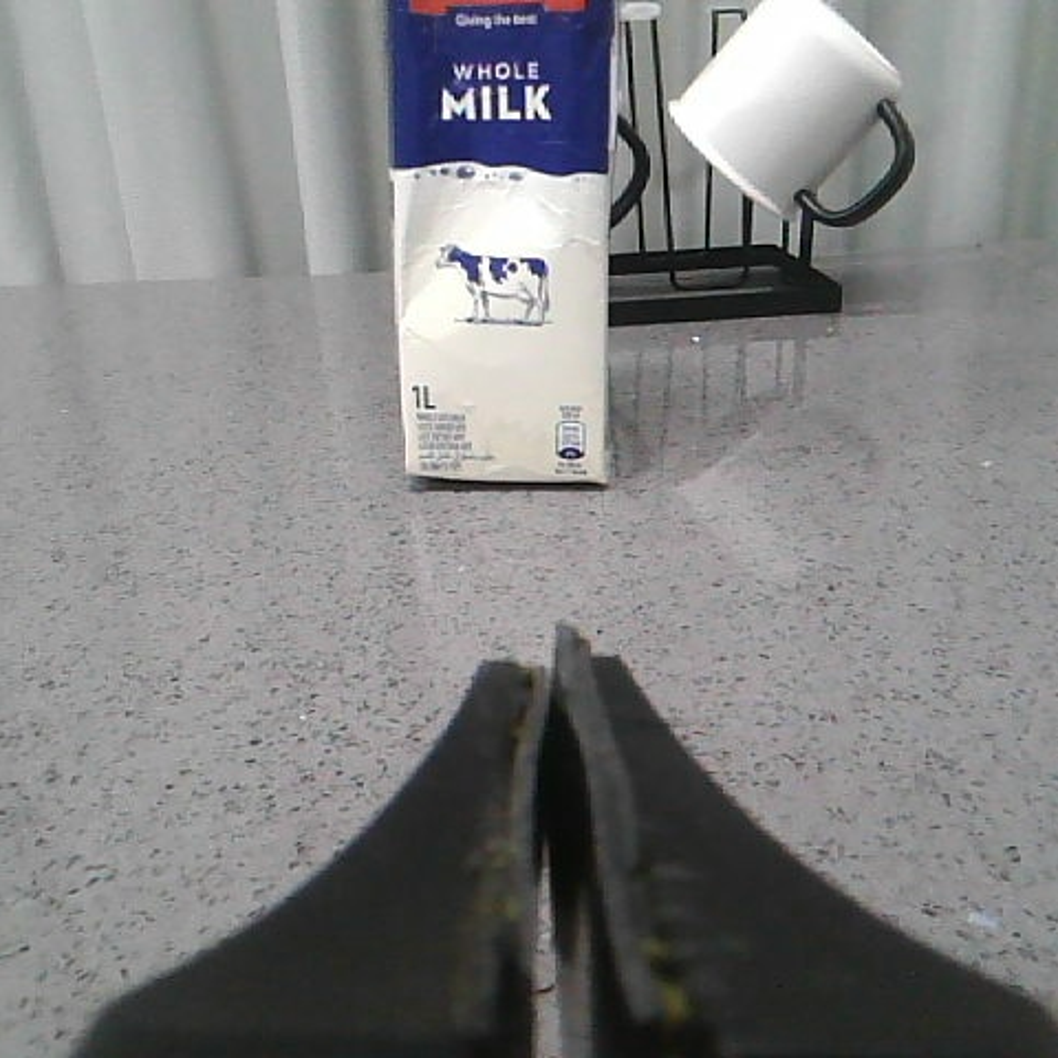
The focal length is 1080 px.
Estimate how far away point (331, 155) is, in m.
0.723
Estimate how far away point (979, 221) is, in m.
0.782
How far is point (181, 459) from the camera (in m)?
0.439
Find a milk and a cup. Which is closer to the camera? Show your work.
Milk: at (503, 87), depth ≈ 34.1 cm
Cup: at (796, 87), depth ≈ 53.1 cm
Depths: 34.1 < 53.1
Answer: milk
